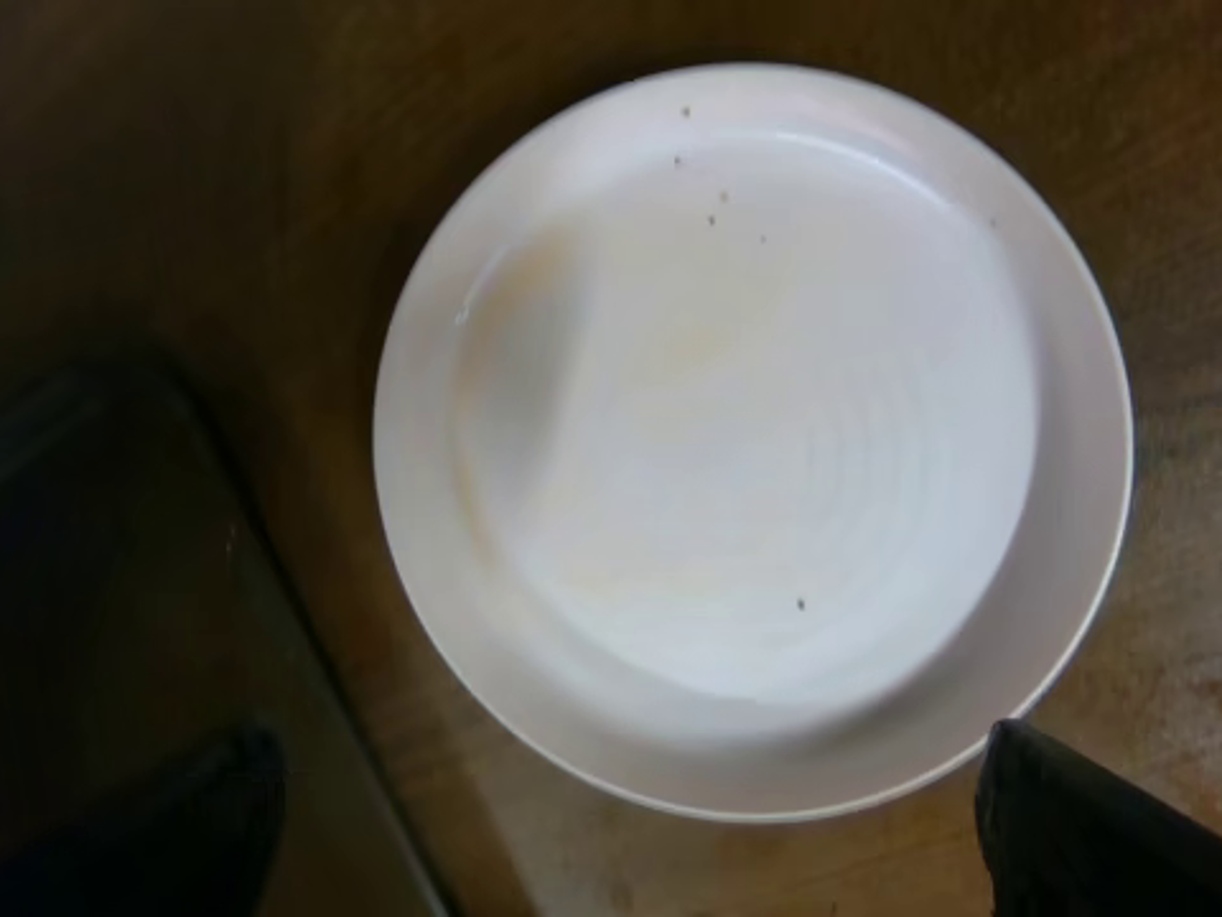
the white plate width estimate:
20 centimeters
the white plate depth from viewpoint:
23 centimeters
